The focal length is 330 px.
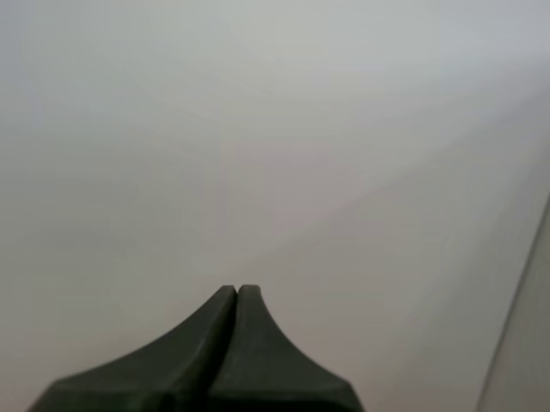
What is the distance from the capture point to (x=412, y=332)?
1.649ft

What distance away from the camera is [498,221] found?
0.46m

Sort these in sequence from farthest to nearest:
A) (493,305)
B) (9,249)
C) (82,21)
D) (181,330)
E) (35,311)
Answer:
1. (493,305)
2. (35,311)
3. (9,249)
4. (82,21)
5. (181,330)

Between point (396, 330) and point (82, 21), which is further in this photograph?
point (396, 330)

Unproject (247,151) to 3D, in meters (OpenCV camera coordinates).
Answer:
(-0.036, -0.070, 0.401)

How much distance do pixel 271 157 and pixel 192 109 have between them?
108 millimetres

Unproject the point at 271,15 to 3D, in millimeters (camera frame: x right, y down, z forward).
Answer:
(-6, -210, 356)

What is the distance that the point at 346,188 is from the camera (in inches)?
16.75

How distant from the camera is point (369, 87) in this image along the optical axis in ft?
1.27

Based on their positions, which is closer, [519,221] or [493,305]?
[519,221]

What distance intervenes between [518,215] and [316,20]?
0.37m

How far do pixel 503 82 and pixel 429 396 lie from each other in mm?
488

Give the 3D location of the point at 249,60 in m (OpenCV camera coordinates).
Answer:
(-0.031, -0.166, 0.368)

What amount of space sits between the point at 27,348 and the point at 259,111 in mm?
457

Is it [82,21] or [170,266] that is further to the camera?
[170,266]

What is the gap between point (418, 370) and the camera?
52.6 cm

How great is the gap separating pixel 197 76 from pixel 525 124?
40.9 centimetres

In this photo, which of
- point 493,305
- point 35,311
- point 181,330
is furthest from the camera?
point 493,305

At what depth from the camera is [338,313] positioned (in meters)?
0.48

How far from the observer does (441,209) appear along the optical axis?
0.45 m

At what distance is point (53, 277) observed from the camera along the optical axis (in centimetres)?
43.0

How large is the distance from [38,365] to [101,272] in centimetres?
18.1

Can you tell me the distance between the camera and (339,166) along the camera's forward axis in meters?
0.42
